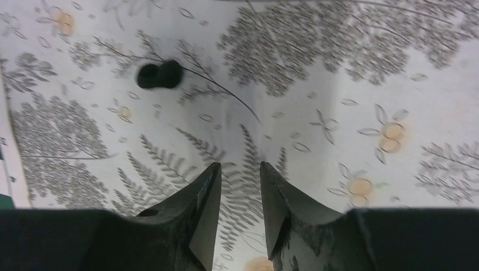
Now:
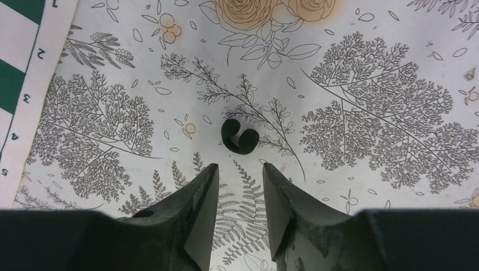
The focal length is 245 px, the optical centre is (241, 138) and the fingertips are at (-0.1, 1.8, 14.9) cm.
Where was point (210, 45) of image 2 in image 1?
[100, 17]
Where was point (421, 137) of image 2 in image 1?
out of view
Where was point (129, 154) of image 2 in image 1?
[92, 161]
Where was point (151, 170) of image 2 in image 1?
[115, 170]
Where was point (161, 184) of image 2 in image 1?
[130, 180]
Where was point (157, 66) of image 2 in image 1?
[71, 63]
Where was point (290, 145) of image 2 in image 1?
[222, 85]
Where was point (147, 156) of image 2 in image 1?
[106, 156]
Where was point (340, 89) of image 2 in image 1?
out of view
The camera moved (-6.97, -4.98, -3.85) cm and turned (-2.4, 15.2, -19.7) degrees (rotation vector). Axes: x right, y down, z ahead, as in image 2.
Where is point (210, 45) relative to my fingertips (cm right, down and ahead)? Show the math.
Match in image 1: (100, 17)
Lens distortion: small
Without the rotation = (100, 17) rotated by (2.4, -15.2, 19.7) degrees = (59, -84)
Disparity in x = 59 - 210 = -151 px
Pixels from centre = 59 - 241 = -182 px
Depth = (focal length × move right - pixels from centre × move ahead) / disparity = (245 × (-6.97) - (-182) × (-3.85)) / (-151) = (-1707.65 - 700.7) / (-151) = -2408.35 / (-151) = 15.9 cm
Right of the camera = (x - centre x) × depth / focal length = (210 - 241) × 15.9 / 245 = -2.0 cm
Down from the camera = (y - centre y) × depth / focal length = (45 - 138) × 15.9 / 245 = -6.0 cm
From the fingertips = (right, down, depth) - fingertips = (-2.0, -6.0, 15.9) - (-0.1, 1.8, 14.9) = (-1.9, -7.8, 1.0) cm
Between the fingers? no
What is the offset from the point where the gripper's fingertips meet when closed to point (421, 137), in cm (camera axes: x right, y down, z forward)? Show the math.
Match in image 1: out of view, so can't triangulate
Depth ≈ 16.2 cm
Right of the camera ≈ 12.1 cm
Down from the camera ≈ -0.1 cm
From the fingertips = (right, down, depth) - fingertips = (12.1, -0.1, 16.2) - (-0.1, 1.8, 14.9) = (12.2, -1.9, 1.3) cm
Between the fingers? no
